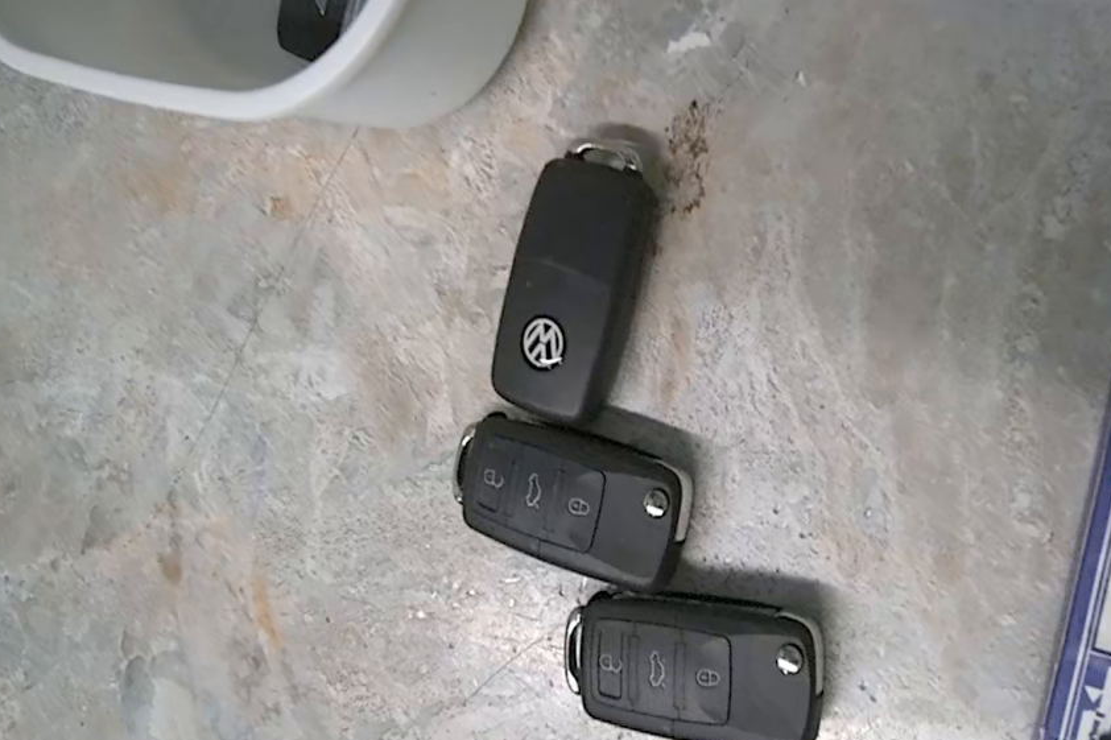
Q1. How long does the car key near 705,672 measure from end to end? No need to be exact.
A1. 0.07 m

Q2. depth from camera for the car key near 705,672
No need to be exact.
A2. 0.22 m

